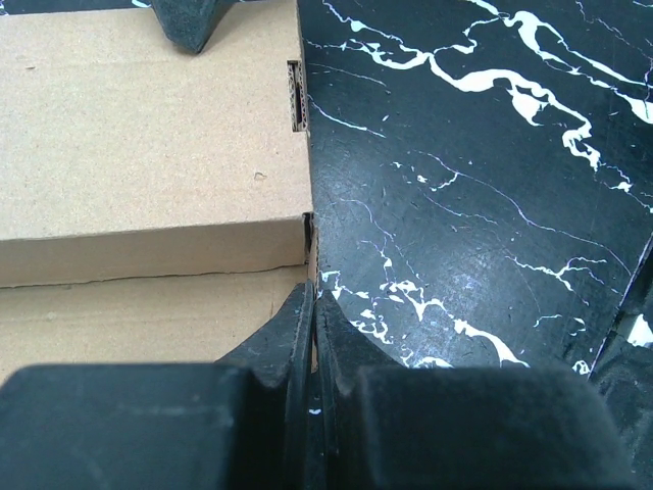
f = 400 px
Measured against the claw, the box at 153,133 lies left.
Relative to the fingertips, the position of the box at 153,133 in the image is higher.
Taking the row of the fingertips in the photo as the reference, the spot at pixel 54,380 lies below it.
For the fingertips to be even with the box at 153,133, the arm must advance 34 mm.
